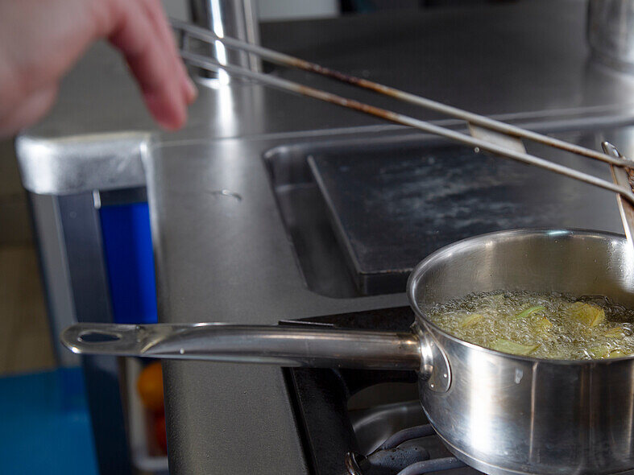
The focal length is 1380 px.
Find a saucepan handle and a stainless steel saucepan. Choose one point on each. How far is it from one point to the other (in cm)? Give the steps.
Saucepan handle: at (250, 344), depth ≈ 74.9 cm
Stainless steel saucepan: at (483, 380), depth ≈ 72.9 cm
Gap across the image ≈ 12.7 cm
Depth gap = 74.9 − 72.9 = 2.0 cm
Total distance = √(gap across the image² + depth gap²) = √(12.7² + 2.0²) = 12.9 cm
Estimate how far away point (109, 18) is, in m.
0.674
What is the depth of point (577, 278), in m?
0.878
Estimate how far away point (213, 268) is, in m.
1.039
